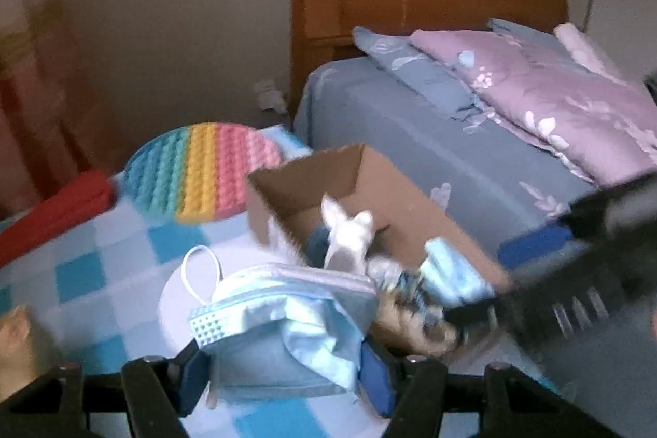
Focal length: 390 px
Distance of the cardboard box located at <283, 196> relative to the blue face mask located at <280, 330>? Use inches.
I get 10 inches.
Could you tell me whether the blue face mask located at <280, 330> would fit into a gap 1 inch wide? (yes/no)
No
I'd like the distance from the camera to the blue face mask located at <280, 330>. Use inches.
Looks like 5 inches.
